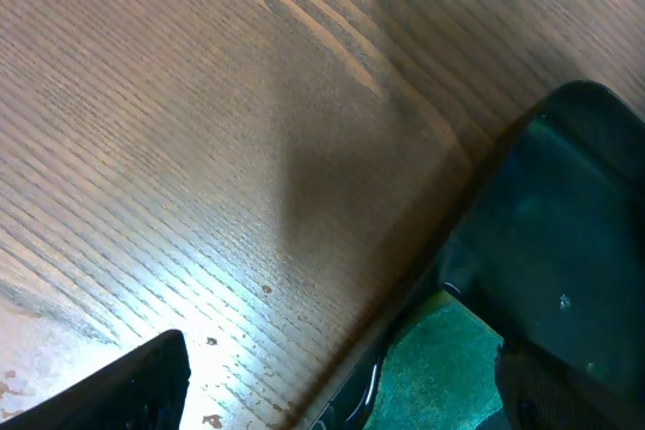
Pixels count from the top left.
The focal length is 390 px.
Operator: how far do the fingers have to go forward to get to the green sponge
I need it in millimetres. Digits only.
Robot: 57
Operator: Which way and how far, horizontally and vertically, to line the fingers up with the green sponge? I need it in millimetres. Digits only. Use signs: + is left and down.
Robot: (-46, 84)
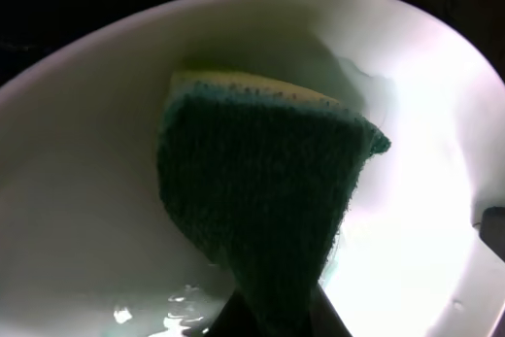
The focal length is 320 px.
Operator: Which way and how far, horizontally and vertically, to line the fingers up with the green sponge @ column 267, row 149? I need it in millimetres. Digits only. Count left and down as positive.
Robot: (1, -48)
